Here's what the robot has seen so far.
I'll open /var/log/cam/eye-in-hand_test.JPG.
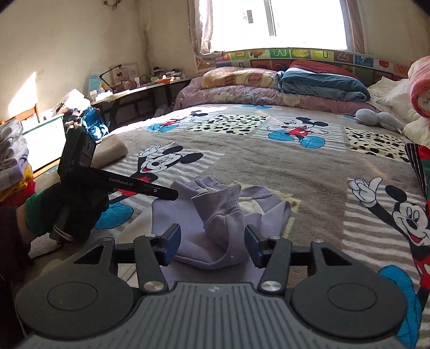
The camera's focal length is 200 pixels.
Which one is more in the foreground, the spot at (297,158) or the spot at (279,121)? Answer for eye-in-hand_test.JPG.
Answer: spot at (297,158)
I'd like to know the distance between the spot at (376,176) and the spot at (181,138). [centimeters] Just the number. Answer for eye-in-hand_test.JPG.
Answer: 60.4
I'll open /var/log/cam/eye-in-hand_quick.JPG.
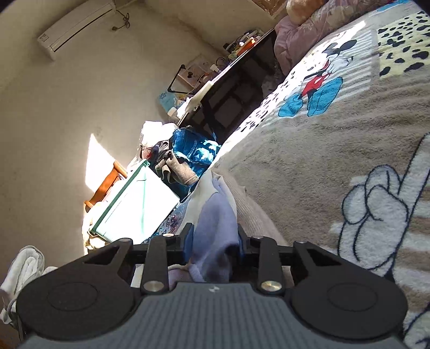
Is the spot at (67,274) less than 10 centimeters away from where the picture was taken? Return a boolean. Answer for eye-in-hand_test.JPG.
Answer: true
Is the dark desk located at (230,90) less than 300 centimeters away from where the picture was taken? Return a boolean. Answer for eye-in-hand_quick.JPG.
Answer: true
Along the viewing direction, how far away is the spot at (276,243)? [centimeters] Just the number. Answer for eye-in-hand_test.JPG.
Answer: 8.9
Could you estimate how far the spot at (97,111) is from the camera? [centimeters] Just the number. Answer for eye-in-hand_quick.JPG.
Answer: 131.1
